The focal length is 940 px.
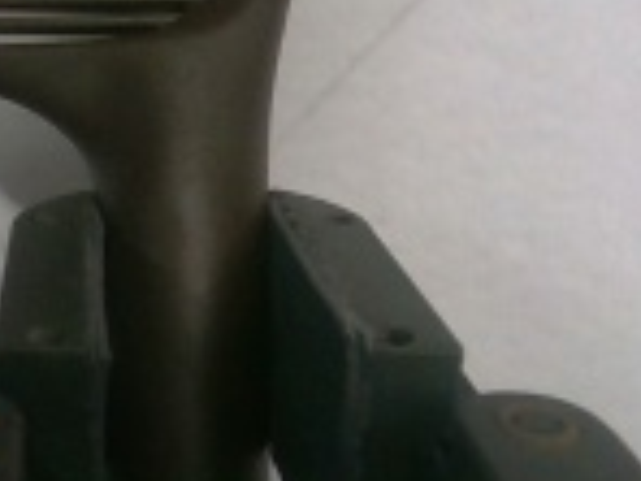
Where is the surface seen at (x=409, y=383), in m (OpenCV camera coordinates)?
(0.006, 0.011, 0.074)

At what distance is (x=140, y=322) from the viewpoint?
8.6 cm

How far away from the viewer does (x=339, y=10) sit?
138mm

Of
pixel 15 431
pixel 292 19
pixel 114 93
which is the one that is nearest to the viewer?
pixel 15 431

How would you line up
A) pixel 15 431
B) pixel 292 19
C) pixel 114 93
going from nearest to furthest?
pixel 15 431 → pixel 114 93 → pixel 292 19

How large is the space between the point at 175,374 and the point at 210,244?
12 millimetres

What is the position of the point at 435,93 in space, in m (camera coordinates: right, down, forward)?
(0.015, -0.021, 0.139)

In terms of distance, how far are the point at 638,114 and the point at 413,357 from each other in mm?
84

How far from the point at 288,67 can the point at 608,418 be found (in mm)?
64

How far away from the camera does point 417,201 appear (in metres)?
0.14

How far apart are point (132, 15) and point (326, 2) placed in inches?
2.21

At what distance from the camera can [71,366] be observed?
0.226 feet

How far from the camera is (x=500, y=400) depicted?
7.8 centimetres

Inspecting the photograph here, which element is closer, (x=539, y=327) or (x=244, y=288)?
(x=244, y=288)

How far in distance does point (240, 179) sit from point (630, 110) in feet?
0.24

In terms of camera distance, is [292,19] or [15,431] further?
[292,19]

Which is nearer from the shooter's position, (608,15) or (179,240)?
(179,240)

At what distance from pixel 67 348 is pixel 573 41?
0.326 ft

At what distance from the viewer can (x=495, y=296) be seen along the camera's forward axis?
0.450ft

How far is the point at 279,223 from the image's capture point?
92 mm

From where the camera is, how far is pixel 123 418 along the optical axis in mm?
85

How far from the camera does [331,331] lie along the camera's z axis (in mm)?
77

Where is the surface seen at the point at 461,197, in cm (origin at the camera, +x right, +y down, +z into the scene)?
(1.8, -0.6, 13.8)
